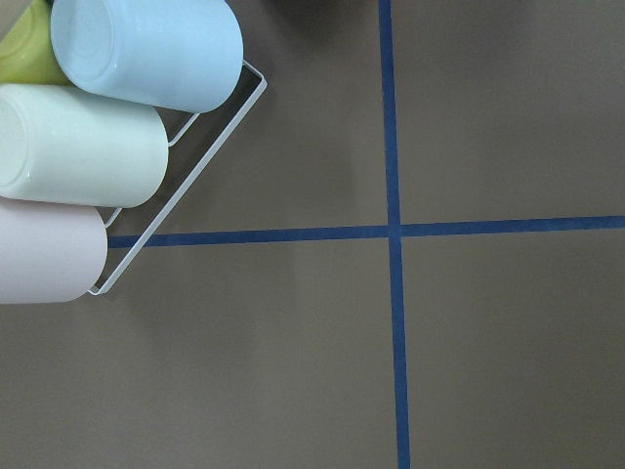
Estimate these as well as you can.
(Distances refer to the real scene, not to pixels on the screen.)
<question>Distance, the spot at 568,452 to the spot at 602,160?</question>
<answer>approx 23.1 cm</answer>
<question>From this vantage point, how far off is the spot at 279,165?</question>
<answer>37.1 cm from the camera.</answer>
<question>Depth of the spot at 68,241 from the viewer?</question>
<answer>I'd estimate 26.8 cm.</answer>
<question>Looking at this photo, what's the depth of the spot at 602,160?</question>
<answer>Roughly 35.3 cm from the viewpoint.</answer>
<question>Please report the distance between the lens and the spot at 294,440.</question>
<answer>It's roughly 37.2 cm from the lens.</answer>
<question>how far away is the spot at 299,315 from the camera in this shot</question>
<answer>The depth is 37.1 cm.</answer>
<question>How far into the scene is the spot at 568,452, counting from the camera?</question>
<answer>The spot at 568,452 sits about 35.6 cm away.</answer>
